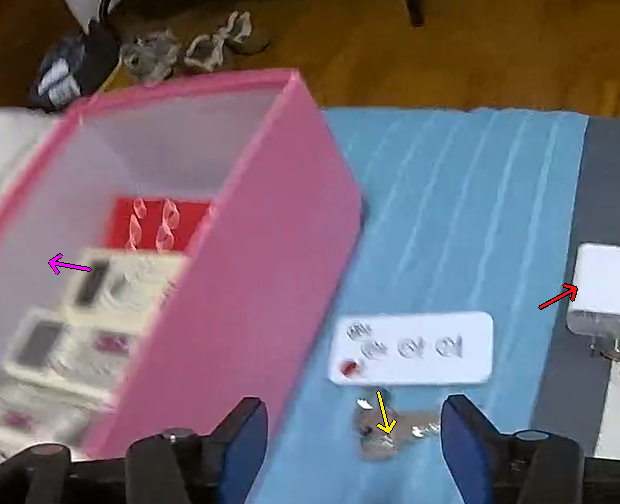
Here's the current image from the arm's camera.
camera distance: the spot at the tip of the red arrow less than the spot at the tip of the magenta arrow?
yes
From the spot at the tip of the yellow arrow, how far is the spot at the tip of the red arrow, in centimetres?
10.9
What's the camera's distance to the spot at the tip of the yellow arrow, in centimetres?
26.4
